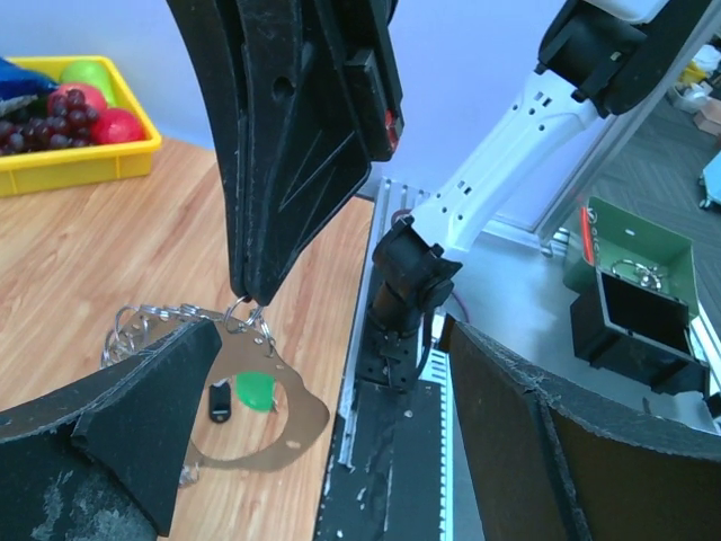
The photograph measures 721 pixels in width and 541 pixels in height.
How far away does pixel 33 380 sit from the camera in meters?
0.442

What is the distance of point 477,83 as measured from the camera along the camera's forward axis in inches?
28.39

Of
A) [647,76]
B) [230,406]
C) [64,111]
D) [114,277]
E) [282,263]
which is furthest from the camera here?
[64,111]

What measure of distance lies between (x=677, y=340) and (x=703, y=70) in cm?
488.1

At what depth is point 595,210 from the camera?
2.866ft

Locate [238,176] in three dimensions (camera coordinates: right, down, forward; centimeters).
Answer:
(-4.5, -3.5, 17.8)

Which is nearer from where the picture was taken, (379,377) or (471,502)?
(471,502)

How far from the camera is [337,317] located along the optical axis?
24.07 inches

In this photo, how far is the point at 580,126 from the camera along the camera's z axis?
1.496ft

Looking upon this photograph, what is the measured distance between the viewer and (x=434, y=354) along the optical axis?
24.20 inches

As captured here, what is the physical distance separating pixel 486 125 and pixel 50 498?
78.1 centimetres

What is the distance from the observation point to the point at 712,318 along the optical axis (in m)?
2.374

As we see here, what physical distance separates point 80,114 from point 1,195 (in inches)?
5.48

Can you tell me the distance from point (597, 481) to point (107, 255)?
0.604 meters

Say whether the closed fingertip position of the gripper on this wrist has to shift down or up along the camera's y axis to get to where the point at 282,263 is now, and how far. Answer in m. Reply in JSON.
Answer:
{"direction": "up", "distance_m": 0.022}

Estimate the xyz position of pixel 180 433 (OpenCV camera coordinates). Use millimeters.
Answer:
(-45, 41, 120)

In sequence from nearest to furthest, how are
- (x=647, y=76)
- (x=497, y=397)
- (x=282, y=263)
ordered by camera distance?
1. (x=497, y=397)
2. (x=282, y=263)
3. (x=647, y=76)

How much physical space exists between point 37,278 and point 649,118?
15.316 feet

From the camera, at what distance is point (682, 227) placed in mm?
2927

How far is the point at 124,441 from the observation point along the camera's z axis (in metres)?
0.085

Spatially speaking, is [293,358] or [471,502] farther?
[293,358]

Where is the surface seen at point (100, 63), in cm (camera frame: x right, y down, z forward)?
(-40.3, -32.1, 72.9)

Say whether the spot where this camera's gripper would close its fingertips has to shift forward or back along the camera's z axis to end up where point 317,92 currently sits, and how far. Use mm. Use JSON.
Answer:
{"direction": "forward", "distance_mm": 35}

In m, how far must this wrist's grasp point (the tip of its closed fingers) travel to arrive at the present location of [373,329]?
0.455

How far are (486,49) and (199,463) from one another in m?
0.633

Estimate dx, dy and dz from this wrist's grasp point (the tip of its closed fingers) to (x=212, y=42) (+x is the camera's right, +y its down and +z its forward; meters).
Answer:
(-0.040, -0.097, 0.015)

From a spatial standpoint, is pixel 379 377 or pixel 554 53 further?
pixel 379 377
